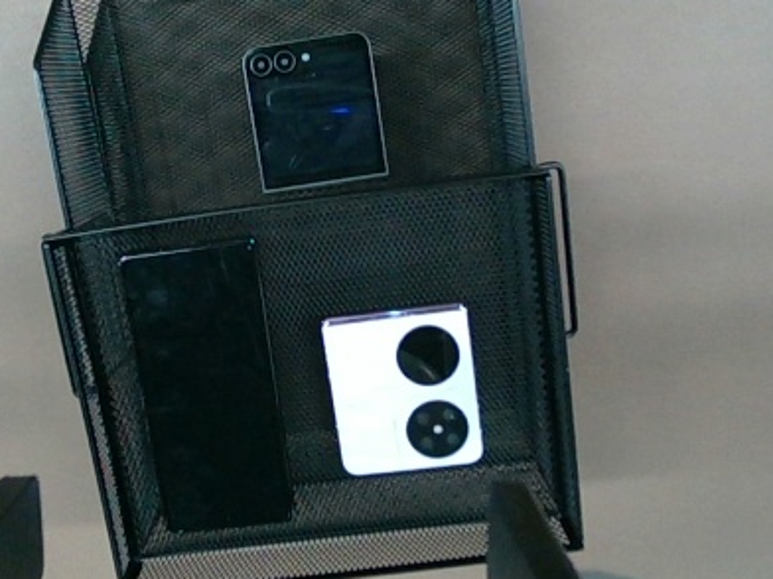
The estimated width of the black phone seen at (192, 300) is 72 mm.
